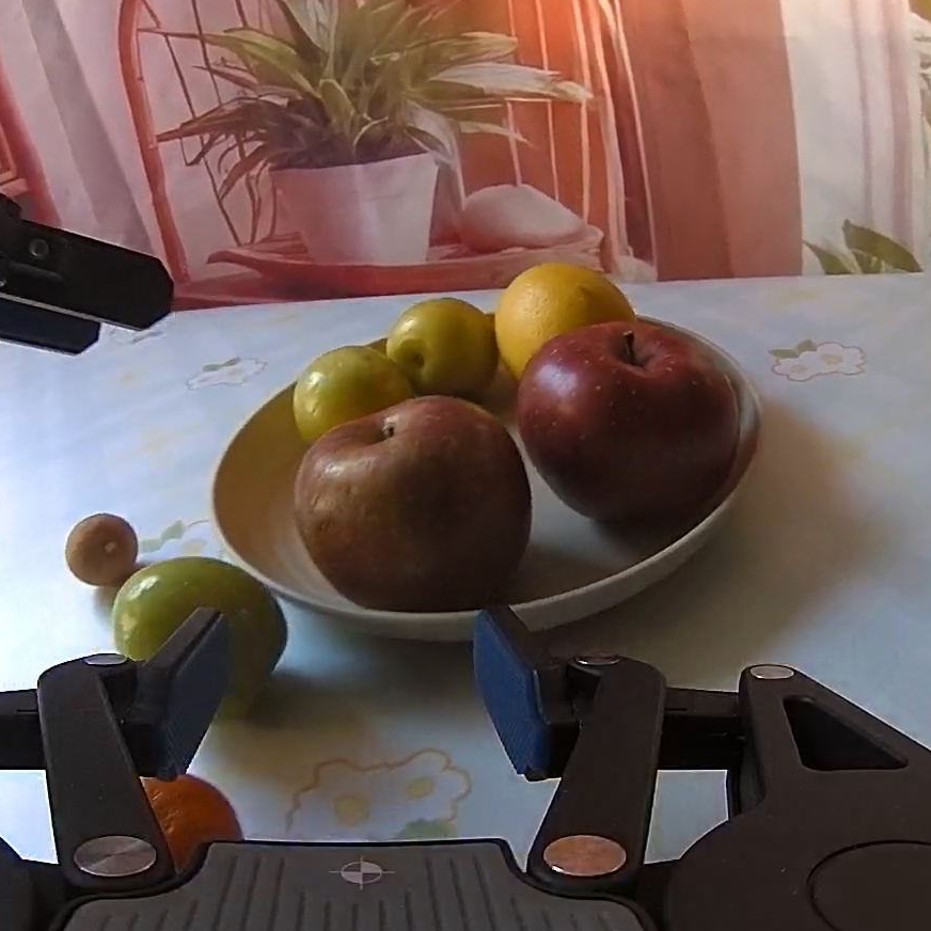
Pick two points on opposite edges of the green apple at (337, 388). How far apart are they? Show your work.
Real size ≈ 4.2 cm
Endpoints: (294, 408), (395, 363)
Size in pixels = √((395 - 294)² + (408 - 363)²) = 111 px
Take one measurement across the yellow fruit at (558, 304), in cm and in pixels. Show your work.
Real size ≈ 4.9 cm
Endpoints: (496, 336), (609, 279)
Size in pixels = √((609 - 496)² + (336 - 279)²) = 127 px
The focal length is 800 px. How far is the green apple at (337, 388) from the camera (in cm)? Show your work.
Depth = focal length × real size / size in pixels = 800 × 4.2 / 111 = 30.3 cm
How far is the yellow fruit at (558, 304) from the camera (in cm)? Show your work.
Depth = focal length × real size / size in pixels = 800 × 4.9 / 127 = 30.9 cm
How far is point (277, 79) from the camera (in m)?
0.558
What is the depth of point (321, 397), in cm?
29.9
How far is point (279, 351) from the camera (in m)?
0.449
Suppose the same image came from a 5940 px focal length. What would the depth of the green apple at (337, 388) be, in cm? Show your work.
Depth = focal length × real size / size in pixels = 5940 × 4.2 / 111 = 224.8 cm
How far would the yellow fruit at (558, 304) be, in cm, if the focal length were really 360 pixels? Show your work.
Depth = focal length × real size / size in pixels = 360 × 4.9 / 127 = 13.9 cm
